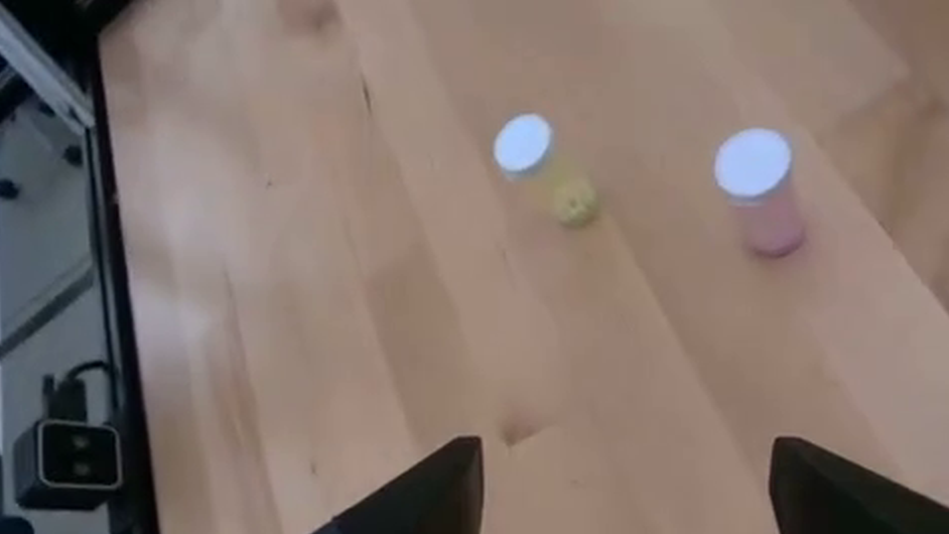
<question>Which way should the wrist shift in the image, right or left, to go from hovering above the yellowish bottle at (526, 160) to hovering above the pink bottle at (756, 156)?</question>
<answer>Right</answer>
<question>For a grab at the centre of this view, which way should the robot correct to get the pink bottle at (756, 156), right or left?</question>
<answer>Right</answer>
